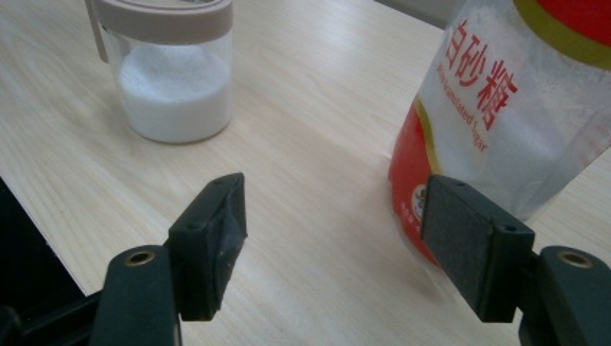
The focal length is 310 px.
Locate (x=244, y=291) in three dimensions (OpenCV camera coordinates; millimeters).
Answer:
(-31, 61, 160)

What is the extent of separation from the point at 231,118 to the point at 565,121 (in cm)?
21.7

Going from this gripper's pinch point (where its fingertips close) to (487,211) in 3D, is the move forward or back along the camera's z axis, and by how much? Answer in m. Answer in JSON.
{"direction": "back", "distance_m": 0.037}

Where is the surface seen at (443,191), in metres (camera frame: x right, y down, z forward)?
(0.040, 0.005, 0.091)

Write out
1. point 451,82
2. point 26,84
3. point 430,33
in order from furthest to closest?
point 430,33 > point 26,84 > point 451,82

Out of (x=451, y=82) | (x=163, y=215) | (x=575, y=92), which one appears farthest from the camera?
(x=163, y=215)

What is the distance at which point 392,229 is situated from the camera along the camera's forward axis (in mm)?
207

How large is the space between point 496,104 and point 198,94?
17.1 centimetres

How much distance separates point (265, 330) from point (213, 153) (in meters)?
0.13

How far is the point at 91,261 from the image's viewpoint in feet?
0.52

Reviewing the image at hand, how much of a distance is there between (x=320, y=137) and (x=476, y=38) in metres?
0.14

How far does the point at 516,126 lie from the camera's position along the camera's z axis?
12.2cm

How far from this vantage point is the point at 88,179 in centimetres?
19.3

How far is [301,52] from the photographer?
0.37 metres

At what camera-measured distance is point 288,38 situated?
0.40 m

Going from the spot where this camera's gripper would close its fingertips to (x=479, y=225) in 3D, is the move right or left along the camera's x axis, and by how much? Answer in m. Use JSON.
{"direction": "right", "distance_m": 0.033}

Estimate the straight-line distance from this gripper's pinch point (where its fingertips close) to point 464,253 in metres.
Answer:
0.05

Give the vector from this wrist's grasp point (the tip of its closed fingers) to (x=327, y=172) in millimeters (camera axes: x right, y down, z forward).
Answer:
(8, -7, 123)

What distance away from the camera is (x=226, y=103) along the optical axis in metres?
0.23

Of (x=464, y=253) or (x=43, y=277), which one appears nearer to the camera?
(x=464, y=253)

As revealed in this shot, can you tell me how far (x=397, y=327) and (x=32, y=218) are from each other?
0.667 feet

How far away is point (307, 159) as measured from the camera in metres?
0.24

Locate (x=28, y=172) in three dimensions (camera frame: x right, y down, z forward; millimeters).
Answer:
(-169, 0, 190)

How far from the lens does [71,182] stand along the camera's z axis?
190mm

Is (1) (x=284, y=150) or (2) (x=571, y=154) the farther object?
(1) (x=284, y=150)

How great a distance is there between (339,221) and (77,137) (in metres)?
0.19

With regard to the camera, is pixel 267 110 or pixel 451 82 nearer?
pixel 451 82
